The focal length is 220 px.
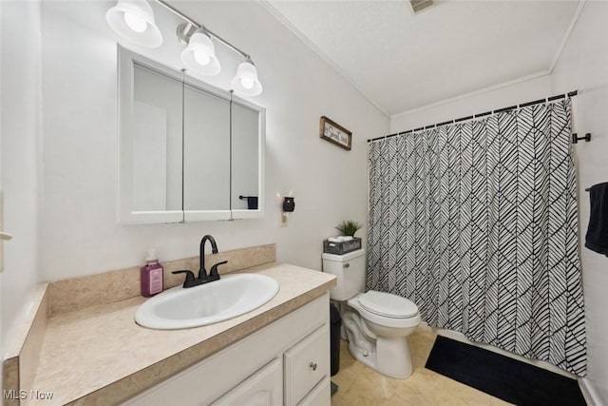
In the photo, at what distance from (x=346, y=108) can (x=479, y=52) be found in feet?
3.57

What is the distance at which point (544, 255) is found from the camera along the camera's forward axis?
4.95ft

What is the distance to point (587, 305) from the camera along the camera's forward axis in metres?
1.33

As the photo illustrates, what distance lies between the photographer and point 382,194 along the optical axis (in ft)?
7.52

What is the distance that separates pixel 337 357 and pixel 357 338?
265 millimetres

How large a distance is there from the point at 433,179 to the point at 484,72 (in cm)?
109

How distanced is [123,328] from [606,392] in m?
2.18

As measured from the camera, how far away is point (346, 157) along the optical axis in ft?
6.99

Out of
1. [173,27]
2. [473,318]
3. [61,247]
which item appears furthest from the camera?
[473,318]

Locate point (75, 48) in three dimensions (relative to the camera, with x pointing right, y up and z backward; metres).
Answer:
(-0.76, 0.52, -0.75)

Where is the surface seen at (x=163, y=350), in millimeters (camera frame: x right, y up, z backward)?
(-338, -355, -539)

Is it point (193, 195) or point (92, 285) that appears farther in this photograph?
point (193, 195)

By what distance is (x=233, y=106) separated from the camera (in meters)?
1.16

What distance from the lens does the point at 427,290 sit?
2000mm

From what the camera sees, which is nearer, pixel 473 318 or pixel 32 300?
pixel 32 300

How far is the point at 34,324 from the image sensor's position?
0.48 meters

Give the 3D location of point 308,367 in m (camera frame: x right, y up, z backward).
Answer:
(0.02, -0.69, -0.94)

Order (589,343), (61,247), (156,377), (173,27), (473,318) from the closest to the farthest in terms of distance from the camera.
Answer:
(156,377) → (61,247) → (173,27) → (589,343) → (473,318)

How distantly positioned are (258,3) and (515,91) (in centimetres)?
249

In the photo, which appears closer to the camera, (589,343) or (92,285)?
(92,285)

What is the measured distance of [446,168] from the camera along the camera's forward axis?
1.92 m

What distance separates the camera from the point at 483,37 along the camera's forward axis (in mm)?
1606

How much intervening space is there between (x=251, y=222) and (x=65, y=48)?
957mm
